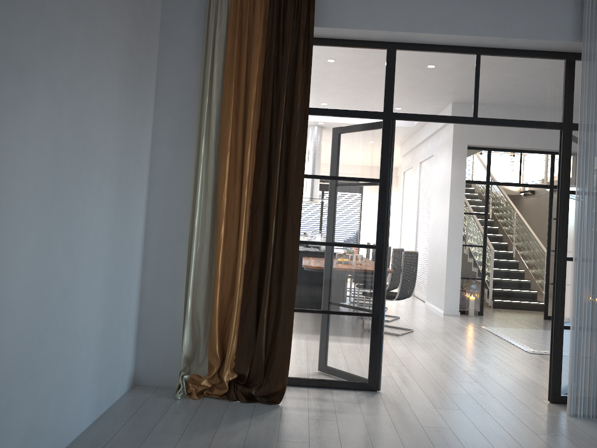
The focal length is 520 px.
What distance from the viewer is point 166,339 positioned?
3763 mm

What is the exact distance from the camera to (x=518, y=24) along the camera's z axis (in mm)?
3819

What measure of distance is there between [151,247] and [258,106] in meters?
1.29

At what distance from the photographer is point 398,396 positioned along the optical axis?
12.7 feet

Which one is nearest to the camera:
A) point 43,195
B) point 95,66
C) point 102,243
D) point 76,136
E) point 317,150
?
point 43,195

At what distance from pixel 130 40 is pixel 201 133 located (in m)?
0.80

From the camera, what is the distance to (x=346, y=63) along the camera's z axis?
4046mm

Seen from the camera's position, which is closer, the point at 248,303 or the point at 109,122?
the point at 109,122

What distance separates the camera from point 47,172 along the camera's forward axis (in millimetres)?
2316

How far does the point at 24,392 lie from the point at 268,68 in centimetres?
255

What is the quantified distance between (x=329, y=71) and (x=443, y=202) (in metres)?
5.04

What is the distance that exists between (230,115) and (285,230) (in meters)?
0.92

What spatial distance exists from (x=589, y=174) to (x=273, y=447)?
9.46ft

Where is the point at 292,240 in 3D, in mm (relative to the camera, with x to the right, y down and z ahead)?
(-43, 206, 3599)

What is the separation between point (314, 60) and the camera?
4.05 meters

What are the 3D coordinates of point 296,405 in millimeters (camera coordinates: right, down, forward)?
(-14, 1330, 3521)

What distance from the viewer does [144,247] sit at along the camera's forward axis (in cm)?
379

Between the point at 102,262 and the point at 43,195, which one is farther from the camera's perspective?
the point at 102,262

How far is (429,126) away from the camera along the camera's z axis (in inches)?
377

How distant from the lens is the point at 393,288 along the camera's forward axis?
746 centimetres

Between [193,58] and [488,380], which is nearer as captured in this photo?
[193,58]

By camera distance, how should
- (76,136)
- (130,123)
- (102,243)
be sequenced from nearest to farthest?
(76,136) < (102,243) < (130,123)

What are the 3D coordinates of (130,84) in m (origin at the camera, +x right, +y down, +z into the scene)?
(-1.07, -0.80, 3.30)
